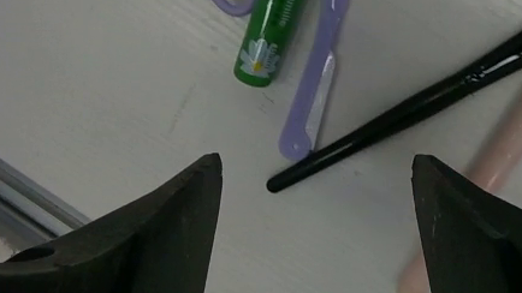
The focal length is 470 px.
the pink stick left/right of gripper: right
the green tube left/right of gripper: left
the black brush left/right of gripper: right
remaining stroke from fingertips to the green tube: 7.6 cm
